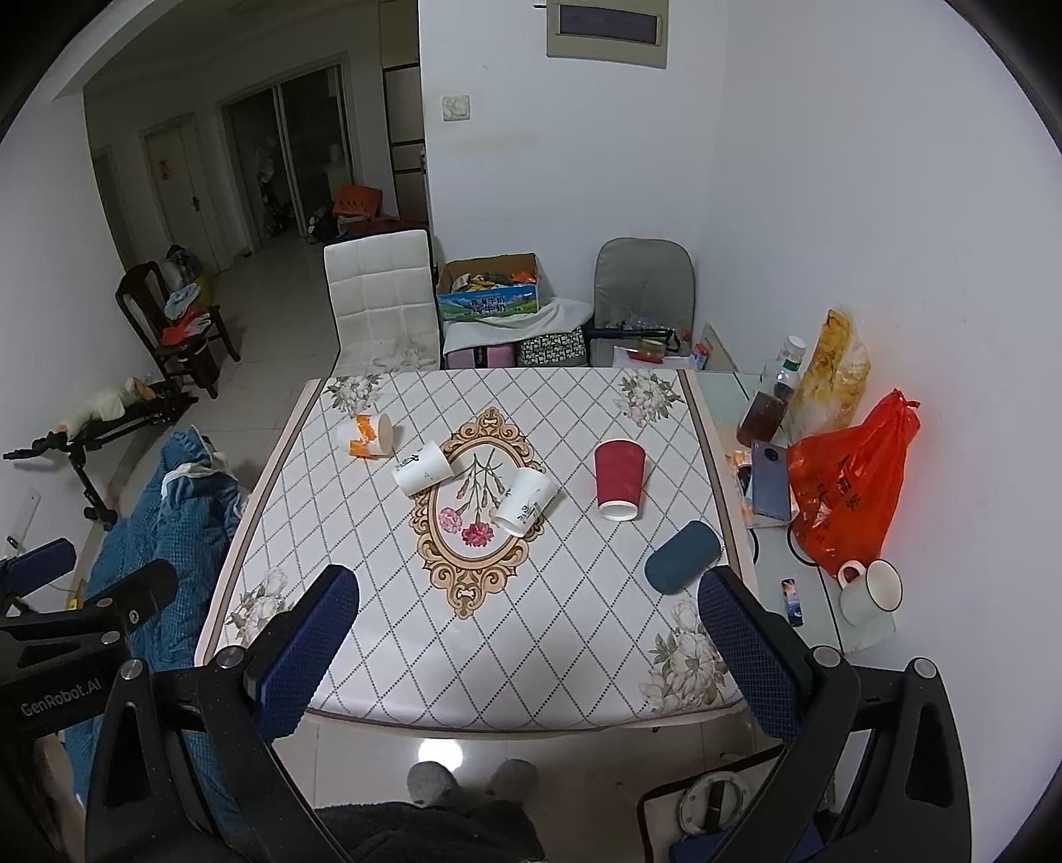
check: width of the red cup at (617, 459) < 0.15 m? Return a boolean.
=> True
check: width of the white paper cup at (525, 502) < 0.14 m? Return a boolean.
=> True
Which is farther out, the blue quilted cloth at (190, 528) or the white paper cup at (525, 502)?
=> blue quilted cloth
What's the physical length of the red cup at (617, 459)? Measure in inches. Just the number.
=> 5.3
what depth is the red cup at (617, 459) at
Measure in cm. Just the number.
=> 65.1
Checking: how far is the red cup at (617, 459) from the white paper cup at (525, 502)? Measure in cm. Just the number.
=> 16.6
